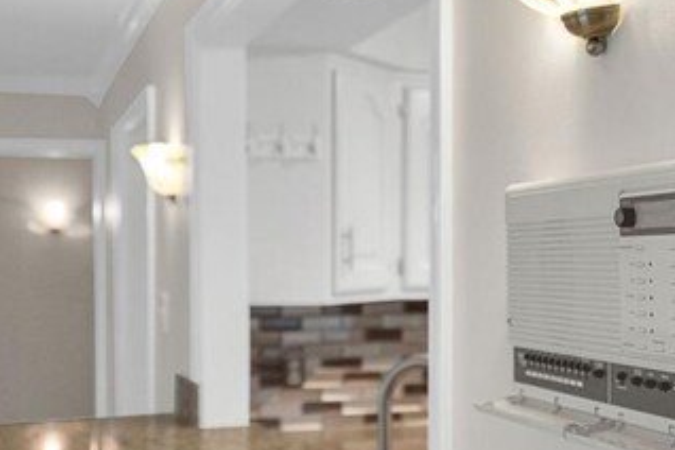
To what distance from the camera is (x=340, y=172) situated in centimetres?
381

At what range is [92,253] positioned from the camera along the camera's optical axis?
665cm

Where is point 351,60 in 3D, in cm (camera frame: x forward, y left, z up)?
(388, -5, 61)

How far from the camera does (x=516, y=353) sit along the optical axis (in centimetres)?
102

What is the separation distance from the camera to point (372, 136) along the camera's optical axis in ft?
12.9

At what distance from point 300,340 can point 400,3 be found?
133 cm

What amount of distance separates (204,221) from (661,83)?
7.05 feet

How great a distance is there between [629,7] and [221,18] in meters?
1.89

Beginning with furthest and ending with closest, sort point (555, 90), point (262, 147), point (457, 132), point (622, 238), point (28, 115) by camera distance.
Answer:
point (28, 115)
point (262, 147)
point (457, 132)
point (555, 90)
point (622, 238)

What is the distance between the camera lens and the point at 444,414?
1.26 meters

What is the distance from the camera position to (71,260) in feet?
22.0

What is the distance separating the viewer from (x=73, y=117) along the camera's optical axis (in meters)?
5.75

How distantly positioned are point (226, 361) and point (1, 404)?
13.4 ft

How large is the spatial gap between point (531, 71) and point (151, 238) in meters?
2.79

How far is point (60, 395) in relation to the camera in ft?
21.7

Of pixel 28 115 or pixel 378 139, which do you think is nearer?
pixel 378 139

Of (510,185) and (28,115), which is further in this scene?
(28,115)

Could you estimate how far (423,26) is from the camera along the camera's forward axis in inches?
147

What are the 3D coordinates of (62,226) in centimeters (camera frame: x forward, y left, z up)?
(665, 171, -1)

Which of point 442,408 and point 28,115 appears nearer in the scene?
point 442,408

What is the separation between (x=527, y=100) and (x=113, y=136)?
14.0 ft

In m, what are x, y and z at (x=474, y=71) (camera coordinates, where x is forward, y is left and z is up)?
(1.19, -0.16, 0.18)

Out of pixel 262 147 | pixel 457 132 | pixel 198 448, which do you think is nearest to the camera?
pixel 457 132
